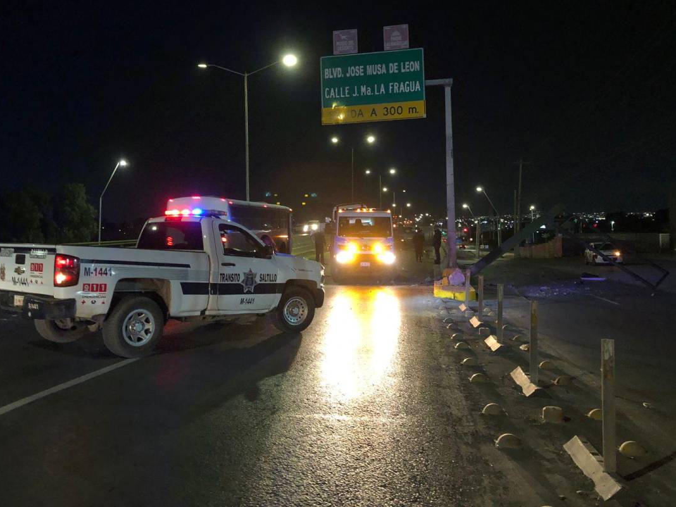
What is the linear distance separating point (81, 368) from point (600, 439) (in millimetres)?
6110

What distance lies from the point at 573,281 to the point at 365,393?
60.1 feet

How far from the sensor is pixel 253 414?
5.64 metres

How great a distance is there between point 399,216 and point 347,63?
49926 millimetres

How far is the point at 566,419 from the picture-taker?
556 centimetres

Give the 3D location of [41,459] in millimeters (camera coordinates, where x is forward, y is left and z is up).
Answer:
(4441, 2362, -1638)

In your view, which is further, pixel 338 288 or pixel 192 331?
pixel 338 288

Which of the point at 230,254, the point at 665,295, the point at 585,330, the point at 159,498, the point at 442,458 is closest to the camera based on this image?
the point at 159,498

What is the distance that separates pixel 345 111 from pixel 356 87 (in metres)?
0.77

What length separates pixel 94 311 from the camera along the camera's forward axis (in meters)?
7.51

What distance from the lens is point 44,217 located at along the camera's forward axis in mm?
52340

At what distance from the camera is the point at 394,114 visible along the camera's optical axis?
17370 millimetres

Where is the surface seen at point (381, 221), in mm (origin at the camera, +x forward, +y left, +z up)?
(22388, -1729, 1250)

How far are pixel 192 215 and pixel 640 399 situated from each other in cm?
684

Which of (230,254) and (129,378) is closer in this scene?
(129,378)

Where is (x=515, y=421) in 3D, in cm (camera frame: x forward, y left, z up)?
(555, -172, -163)

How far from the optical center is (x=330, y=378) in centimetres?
710

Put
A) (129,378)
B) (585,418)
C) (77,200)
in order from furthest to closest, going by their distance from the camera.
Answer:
(77,200)
(129,378)
(585,418)

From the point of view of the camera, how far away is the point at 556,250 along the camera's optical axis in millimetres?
44642

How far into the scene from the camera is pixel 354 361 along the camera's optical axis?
26.5 ft

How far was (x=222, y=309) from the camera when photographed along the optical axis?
9.06 m

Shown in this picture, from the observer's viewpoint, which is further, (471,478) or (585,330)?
(585,330)

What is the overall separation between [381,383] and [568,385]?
2231 mm
